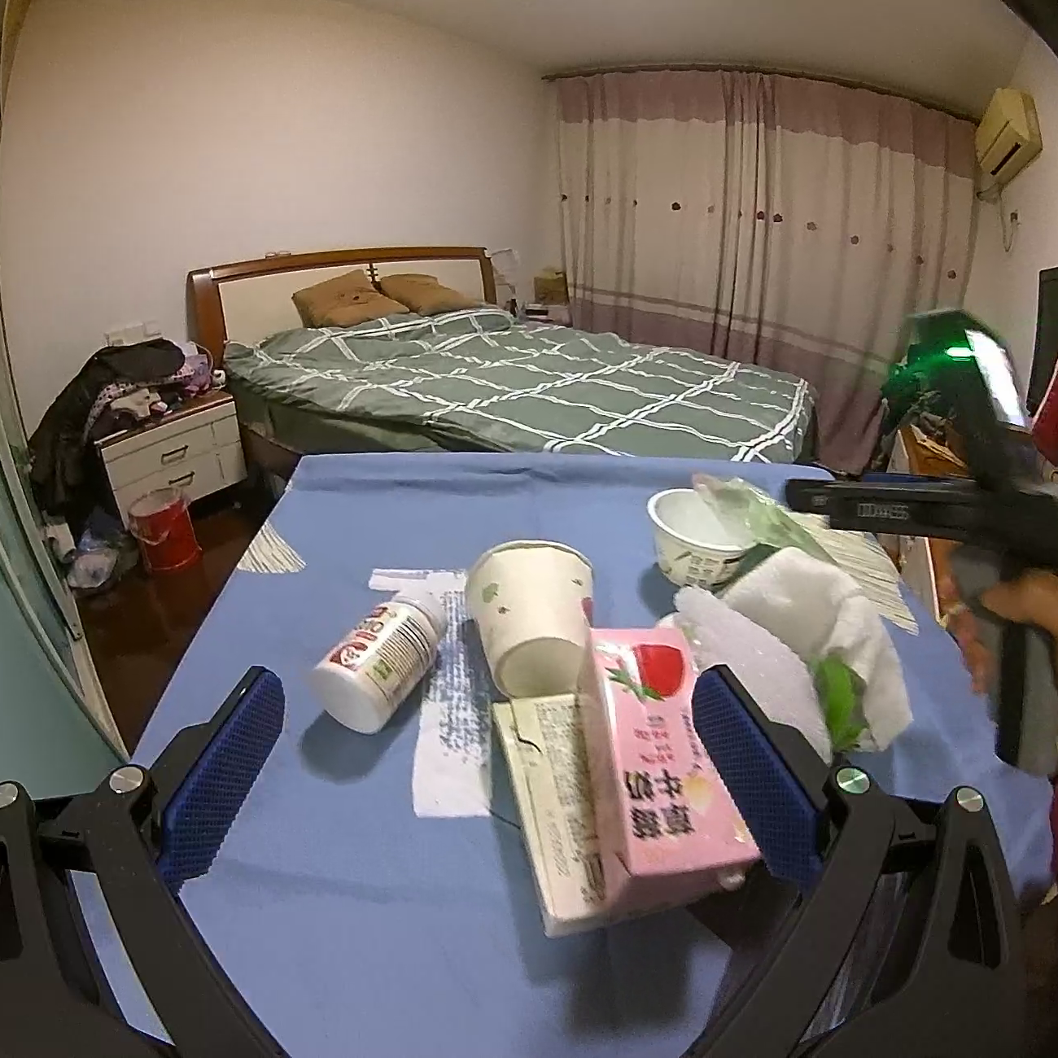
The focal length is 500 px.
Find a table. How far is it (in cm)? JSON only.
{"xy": [356, 896], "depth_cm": 17.5}
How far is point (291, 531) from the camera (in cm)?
42.4
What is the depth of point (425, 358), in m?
1.845
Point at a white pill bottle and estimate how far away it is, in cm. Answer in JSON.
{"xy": [384, 660], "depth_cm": 25.0}
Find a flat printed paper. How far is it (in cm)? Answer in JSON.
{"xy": [453, 733], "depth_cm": 25.9}
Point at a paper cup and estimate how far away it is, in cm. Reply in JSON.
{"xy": [535, 619], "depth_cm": 26.1}
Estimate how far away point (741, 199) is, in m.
2.220
